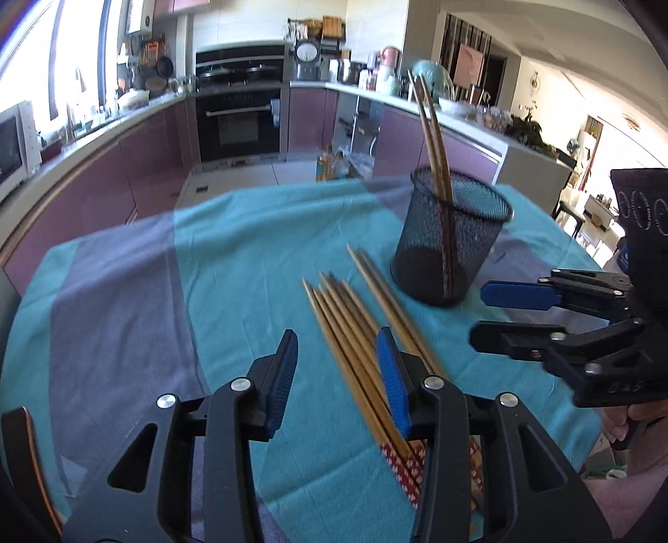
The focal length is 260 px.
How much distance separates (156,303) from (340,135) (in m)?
2.12

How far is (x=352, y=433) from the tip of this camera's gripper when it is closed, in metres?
0.07

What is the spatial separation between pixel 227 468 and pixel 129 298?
0.699ft

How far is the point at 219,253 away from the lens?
0.751 ft

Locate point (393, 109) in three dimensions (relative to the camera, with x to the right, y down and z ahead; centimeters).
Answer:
(29.6, -85.4, 115.6)

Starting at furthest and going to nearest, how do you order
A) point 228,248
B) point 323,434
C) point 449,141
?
point 449,141 > point 228,248 > point 323,434

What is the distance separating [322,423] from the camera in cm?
13.9

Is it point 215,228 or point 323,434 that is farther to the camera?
point 215,228

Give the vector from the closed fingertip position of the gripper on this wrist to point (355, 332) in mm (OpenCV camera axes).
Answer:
(14, 13, 62)

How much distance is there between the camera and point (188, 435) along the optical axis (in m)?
0.06

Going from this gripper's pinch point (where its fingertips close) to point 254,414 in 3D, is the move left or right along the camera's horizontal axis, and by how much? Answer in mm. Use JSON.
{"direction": "left", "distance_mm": 25}

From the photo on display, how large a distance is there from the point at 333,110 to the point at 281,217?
2.23 meters

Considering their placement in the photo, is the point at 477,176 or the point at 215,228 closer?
the point at 215,228

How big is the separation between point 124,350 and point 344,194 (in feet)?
1.01

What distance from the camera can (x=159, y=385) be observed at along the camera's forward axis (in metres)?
0.14

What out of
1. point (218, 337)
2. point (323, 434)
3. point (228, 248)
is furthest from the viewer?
point (228, 248)

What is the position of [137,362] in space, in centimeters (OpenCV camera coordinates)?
(-15.2, 7.1, 14.2)

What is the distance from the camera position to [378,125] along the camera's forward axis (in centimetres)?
150.4

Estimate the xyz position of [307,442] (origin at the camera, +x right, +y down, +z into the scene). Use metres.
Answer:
(-0.018, 0.104, 0.129)

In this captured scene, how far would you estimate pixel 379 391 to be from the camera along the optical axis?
15.8 centimetres

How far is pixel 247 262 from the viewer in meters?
0.23

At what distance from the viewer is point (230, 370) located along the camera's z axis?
0.513 ft

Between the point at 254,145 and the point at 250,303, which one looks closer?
the point at 250,303

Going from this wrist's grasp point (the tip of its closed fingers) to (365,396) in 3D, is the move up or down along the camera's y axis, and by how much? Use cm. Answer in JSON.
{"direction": "down", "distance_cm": 4.9}

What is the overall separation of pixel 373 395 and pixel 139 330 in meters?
0.19

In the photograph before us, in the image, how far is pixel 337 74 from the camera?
1.75 meters

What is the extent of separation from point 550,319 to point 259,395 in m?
0.30
